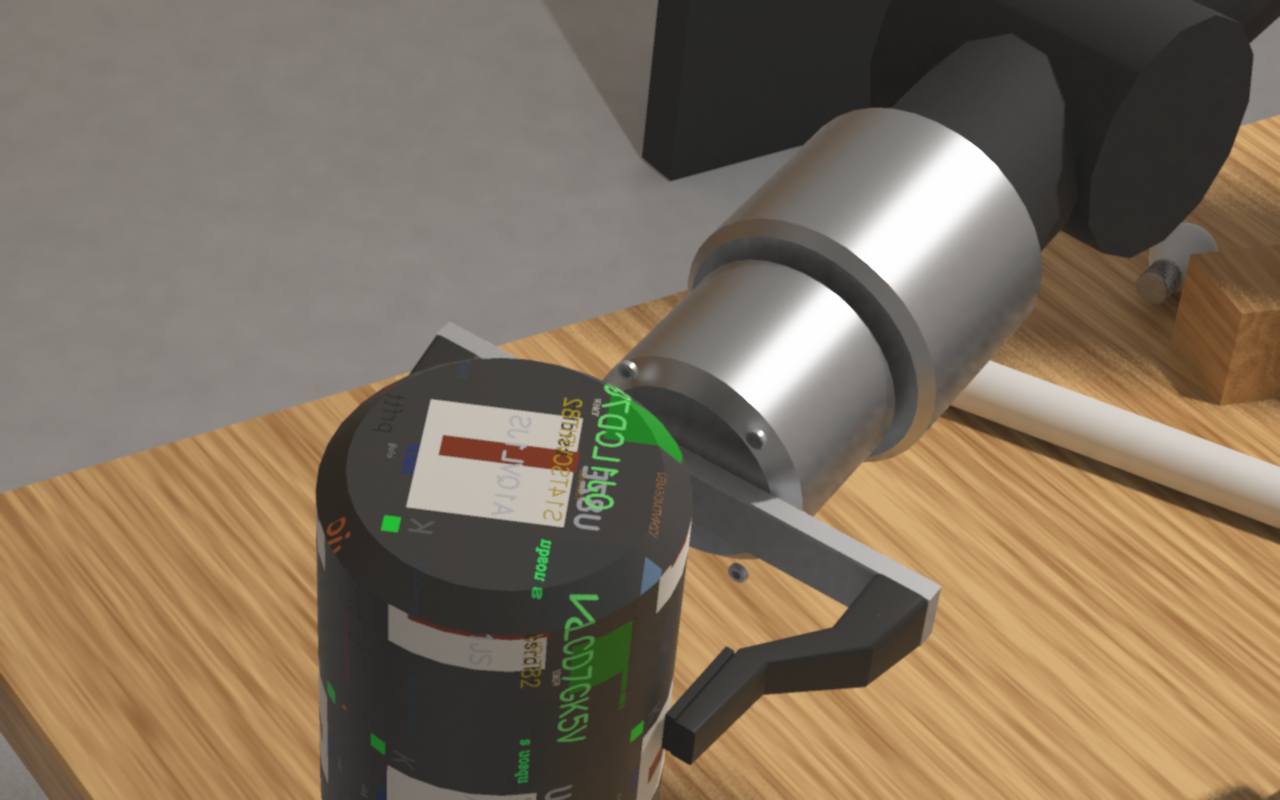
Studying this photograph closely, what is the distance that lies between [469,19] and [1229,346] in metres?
2.180

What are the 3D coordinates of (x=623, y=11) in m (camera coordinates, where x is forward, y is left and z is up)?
(3.508, 0.019, 0.454)

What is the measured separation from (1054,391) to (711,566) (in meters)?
0.191

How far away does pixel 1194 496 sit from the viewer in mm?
1316

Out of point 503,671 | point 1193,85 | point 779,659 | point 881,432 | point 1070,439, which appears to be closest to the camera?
point 503,671

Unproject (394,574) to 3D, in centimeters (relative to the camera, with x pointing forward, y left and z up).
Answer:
(57.2, 4.7, -3.3)

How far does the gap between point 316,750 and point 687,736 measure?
0.536 metres

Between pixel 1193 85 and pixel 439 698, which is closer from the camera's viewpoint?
pixel 439 698

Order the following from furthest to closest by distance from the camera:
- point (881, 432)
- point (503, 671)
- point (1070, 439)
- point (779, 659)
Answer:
point (1070, 439)
point (881, 432)
point (779, 659)
point (503, 671)

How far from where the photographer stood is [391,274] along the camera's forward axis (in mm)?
3000

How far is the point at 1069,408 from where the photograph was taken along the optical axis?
4.357 feet

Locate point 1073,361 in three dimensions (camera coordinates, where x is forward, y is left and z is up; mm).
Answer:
(1403, -202, 18)

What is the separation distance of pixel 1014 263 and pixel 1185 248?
29.51 inches

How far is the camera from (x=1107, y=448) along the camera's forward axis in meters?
1.321

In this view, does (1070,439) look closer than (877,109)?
No

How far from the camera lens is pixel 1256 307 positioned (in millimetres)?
1359

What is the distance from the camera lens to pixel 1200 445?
4.298 ft

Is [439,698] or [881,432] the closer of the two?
[439,698]

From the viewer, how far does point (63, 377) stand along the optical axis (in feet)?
9.202

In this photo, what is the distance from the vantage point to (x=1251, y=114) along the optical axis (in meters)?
3.438

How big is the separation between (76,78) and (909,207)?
2674mm

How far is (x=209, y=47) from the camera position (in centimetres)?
334.8

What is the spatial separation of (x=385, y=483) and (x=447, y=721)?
4.8 cm
